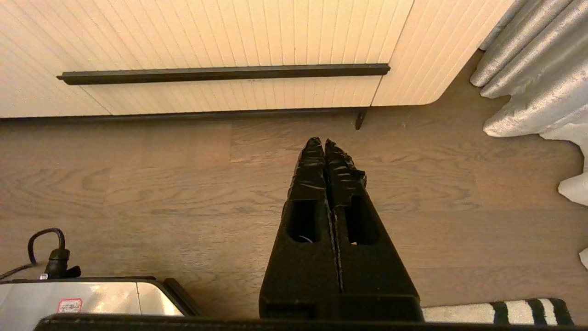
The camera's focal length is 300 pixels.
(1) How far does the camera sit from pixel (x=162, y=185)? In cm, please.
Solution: 74.6 cm
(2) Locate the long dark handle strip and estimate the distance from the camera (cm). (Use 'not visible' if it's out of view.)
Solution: (x=223, y=73), 53.2 cm
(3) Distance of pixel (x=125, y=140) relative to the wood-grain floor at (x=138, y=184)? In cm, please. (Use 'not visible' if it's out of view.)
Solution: 14.0 cm
